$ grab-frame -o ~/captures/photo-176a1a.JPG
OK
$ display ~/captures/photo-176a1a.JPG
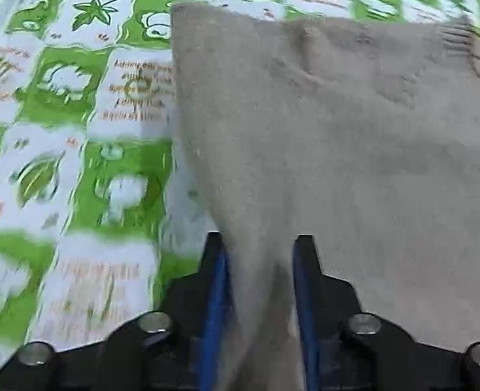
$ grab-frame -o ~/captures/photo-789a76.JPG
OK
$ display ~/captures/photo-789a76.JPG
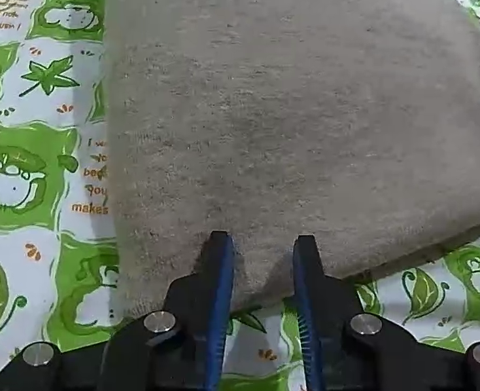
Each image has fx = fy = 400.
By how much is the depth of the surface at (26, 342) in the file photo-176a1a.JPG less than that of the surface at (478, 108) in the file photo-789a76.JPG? 0.060 m
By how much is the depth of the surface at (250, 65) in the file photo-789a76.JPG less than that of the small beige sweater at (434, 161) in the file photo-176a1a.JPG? 0.030 m
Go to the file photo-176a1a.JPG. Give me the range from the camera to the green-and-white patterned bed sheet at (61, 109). 0.167 m
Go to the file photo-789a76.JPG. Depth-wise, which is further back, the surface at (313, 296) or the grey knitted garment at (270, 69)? The grey knitted garment at (270, 69)
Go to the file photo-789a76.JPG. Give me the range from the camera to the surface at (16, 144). 0.138 m
